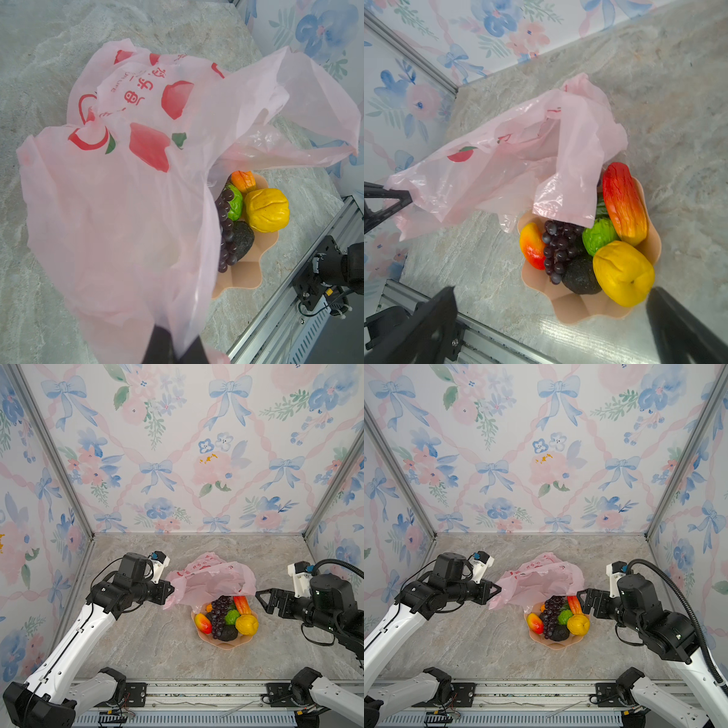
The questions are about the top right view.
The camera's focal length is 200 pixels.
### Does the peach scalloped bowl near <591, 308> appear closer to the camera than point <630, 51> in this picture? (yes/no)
Yes.

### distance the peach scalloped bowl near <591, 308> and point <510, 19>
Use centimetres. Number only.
70.5

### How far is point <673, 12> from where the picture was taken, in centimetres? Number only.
45.4

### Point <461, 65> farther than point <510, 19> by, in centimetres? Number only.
19.7

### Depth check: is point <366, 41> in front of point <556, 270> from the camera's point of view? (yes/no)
No.

